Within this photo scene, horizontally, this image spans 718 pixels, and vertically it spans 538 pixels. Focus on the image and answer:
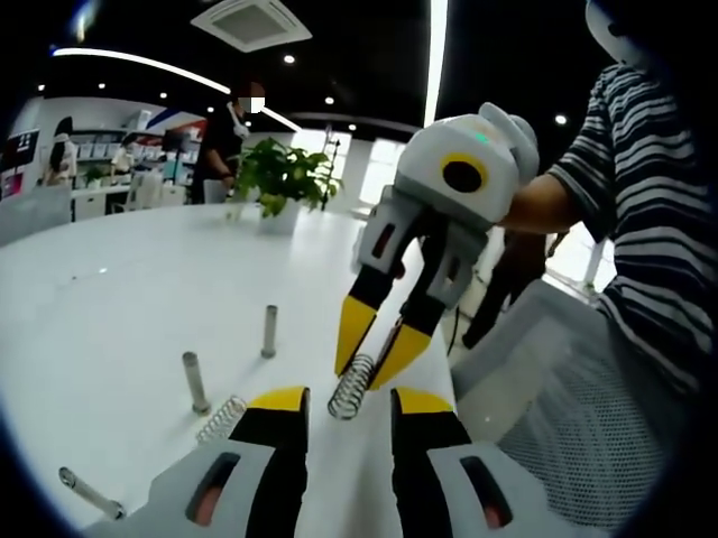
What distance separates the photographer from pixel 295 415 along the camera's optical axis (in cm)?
8.1

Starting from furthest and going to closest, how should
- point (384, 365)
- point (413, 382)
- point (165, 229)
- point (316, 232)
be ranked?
point (316, 232) > point (165, 229) > point (413, 382) > point (384, 365)

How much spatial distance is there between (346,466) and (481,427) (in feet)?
0.528

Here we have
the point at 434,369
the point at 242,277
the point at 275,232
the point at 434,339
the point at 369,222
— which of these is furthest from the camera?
the point at 275,232

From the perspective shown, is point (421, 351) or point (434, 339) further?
point (434, 339)

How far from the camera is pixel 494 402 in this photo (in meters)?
0.210

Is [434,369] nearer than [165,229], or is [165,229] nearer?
[434,369]

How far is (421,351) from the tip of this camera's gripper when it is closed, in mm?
44

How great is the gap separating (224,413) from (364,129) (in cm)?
546.3

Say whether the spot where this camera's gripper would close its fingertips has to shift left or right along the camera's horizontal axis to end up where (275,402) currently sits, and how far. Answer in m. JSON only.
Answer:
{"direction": "left", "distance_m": 0.037}

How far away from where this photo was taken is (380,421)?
182 mm

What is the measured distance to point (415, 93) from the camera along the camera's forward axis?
2.827 meters

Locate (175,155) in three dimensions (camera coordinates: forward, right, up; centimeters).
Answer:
(256.3, -282.4, 194.0)

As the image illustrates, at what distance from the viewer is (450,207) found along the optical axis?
14.1 cm

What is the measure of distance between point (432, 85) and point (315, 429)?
3.093 m

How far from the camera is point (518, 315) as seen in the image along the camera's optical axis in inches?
9.32

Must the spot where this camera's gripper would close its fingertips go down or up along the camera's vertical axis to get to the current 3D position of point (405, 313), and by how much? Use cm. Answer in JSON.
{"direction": "up", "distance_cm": 3.7}

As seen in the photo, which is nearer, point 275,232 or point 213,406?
point 213,406

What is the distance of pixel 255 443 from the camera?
0.060 metres

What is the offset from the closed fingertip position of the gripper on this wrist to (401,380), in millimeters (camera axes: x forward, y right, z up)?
(126, 47, -54)

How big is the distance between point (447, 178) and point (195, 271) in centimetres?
41.5

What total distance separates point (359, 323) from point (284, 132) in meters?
5.819

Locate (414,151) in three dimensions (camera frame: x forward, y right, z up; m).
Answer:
(0.117, 0.033, 0.071)

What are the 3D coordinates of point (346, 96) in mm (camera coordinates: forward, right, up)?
(3415, -167, 3310)

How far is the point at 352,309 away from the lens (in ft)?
0.448

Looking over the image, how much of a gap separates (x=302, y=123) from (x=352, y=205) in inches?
93.08

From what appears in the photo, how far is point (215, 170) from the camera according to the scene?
41.92 inches
